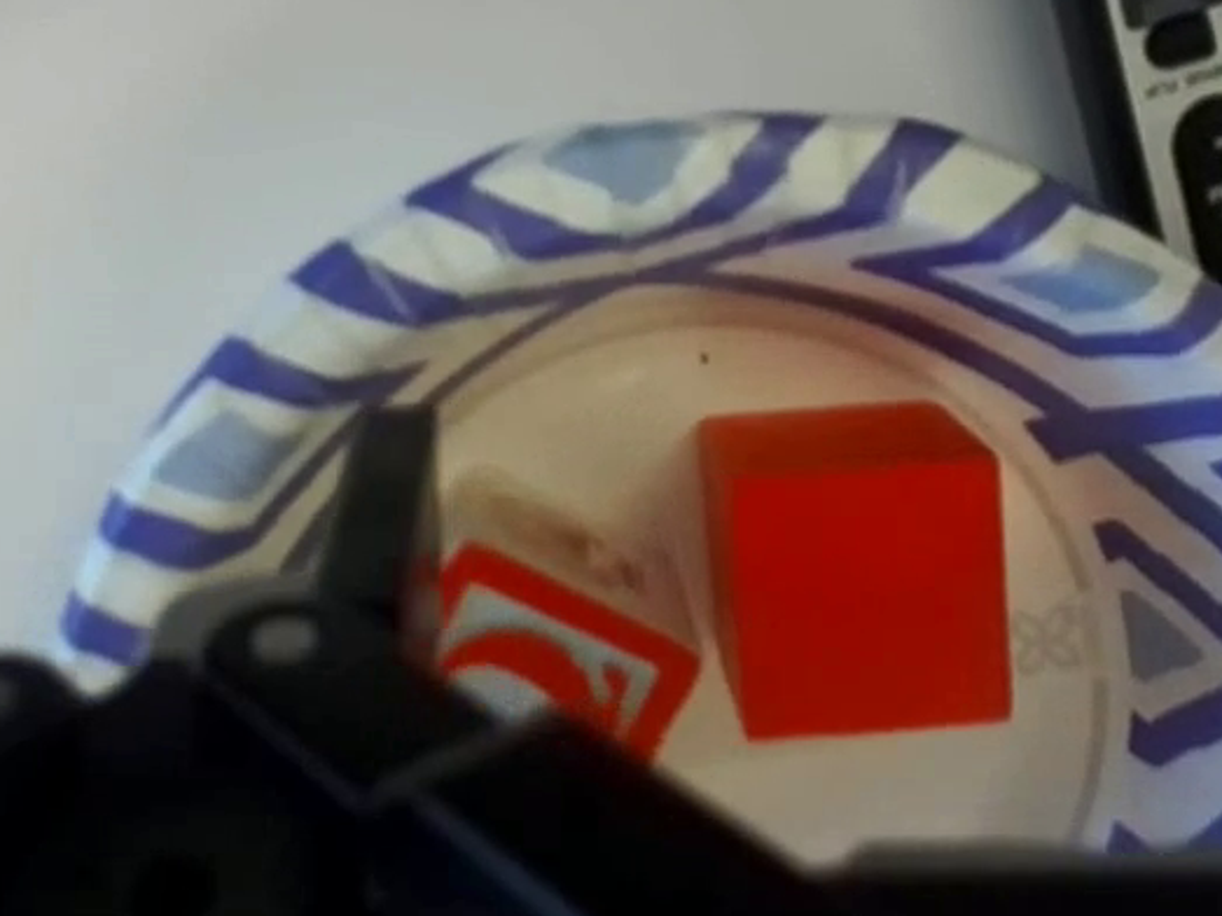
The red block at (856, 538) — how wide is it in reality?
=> 0.032 metres
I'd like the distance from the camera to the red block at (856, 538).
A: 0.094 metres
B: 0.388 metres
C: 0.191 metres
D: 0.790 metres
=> C
